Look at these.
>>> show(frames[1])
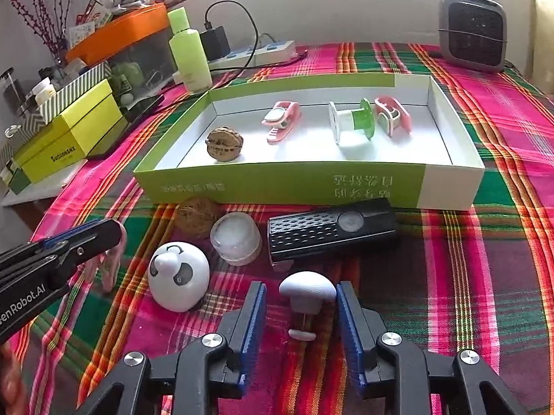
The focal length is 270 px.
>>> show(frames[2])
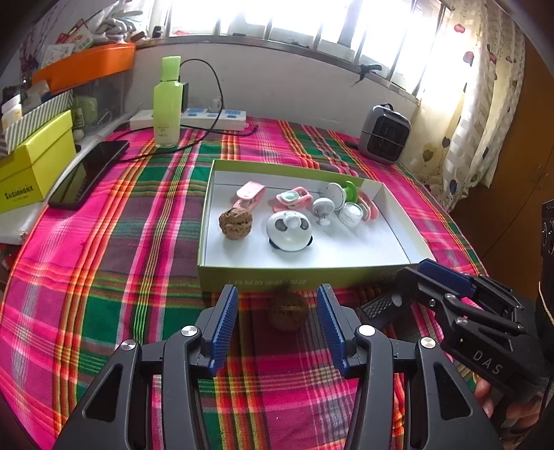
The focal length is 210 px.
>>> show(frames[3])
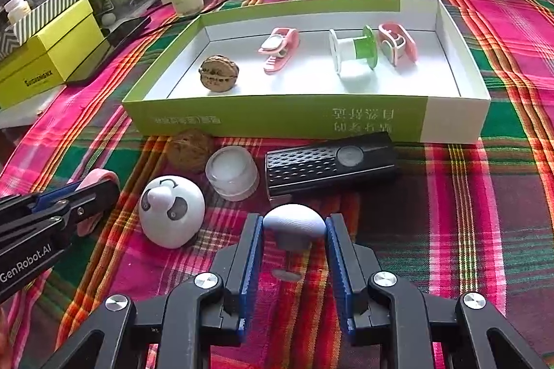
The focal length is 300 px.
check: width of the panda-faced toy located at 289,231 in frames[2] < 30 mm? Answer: No
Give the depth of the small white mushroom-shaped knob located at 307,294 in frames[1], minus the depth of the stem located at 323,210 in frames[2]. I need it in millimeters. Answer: -124 mm
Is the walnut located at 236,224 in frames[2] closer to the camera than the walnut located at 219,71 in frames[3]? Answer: Yes
